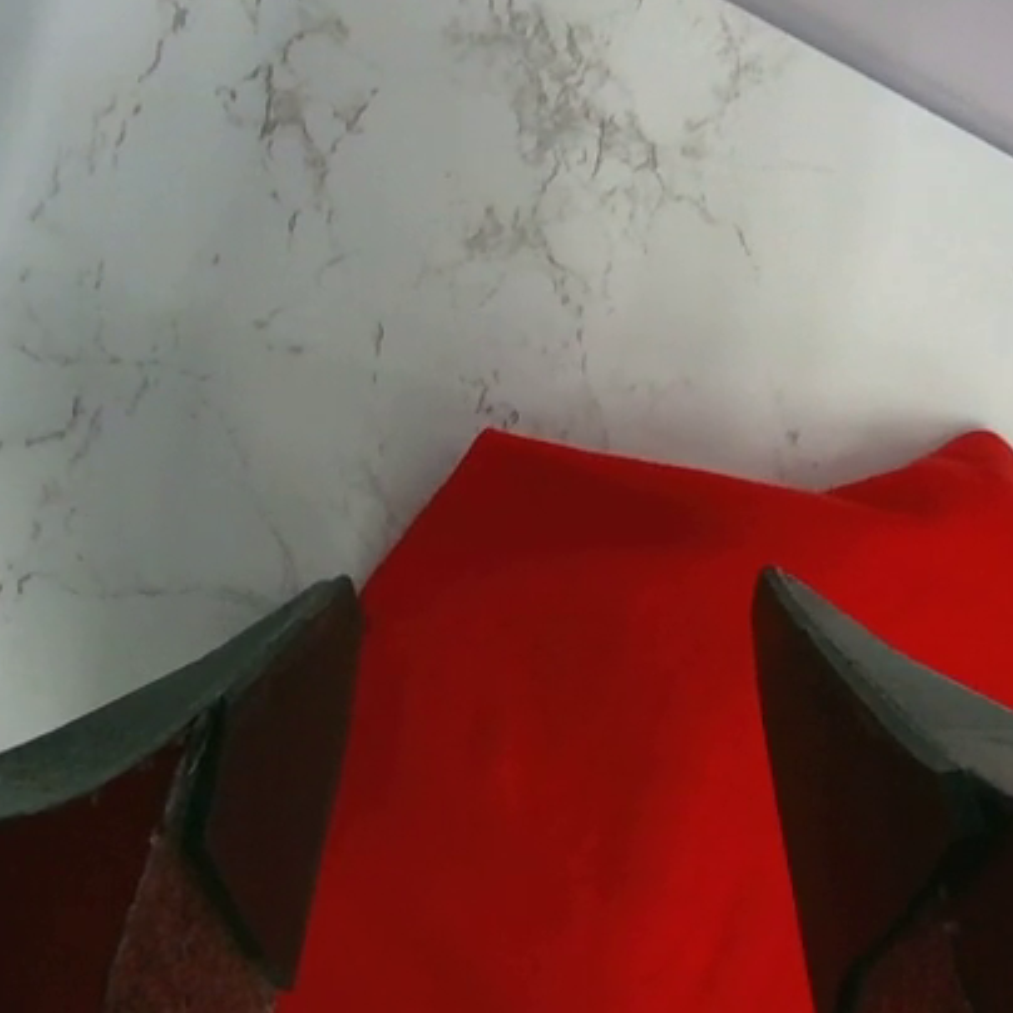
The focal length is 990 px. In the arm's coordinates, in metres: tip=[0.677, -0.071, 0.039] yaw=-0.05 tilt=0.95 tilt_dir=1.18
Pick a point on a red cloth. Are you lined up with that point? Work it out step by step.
Red cloth: pixel (555, 893)
Where the gripper would land if lowered straight down: (509, 589)
Offset right in the picture: about 0.010 m
Offset up in the picture: about -0.055 m
Picture right, in the arm's axes = (cos(yaw), sin(yaw)) = (cos(-0.05), sin(-0.05)) = (0.999, -0.050)
Picture up, in the arm's axes = (-sin(yaw), cos(yaw)) = (0.050, 0.999)
Move = offset right * picture right + offset up * picture up = 0.010 * (0.999, -0.050) + (-0.055) * (0.050, 0.999) = (0.007, -0.055) m
New position = tip + move = (0.677, -0.071) + (0.007, -0.055) = (0.684, -0.126) m
Distance to move = sqrt(0.007^2 + (-0.055)^2) = 0.055 m
Lined up (within 0.02 m)? 0.055 >= 0.02, so no
